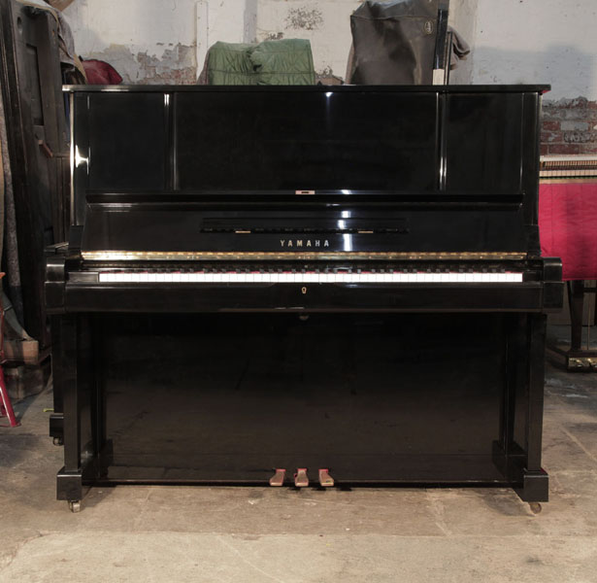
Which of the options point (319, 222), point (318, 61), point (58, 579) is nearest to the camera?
point (58, 579)

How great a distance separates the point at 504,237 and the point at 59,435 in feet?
6.75

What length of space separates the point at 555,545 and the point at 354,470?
0.75m

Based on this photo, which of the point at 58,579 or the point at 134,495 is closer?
the point at 58,579

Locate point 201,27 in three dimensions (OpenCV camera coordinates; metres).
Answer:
(-0.75, -2.03, 5.18)

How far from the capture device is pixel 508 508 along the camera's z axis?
8.09 feet

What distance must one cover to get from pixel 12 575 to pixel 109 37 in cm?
438

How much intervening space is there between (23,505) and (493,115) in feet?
7.36

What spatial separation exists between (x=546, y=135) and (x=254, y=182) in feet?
11.3

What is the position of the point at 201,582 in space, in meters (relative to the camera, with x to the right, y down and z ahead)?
(-0.29, 0.86, 1.98)

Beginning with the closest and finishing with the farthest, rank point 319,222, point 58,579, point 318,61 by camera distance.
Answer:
point 58,579 < point 319,222 < point 318,61

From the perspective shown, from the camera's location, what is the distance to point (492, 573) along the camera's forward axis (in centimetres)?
203

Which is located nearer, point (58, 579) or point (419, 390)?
point (58, 579)

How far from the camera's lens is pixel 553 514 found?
242 centimetres

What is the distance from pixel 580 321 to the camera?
4285mm

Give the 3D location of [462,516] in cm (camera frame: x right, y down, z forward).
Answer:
(58, 80, 240)

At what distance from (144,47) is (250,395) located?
3.73 m

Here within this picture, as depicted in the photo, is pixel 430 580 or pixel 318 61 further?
pixel 318 61

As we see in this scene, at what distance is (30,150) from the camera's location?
3723mm

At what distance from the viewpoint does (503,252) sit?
2311mm

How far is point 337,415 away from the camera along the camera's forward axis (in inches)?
102

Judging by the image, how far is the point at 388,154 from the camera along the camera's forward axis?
2.51 m

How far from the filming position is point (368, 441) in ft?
8.48
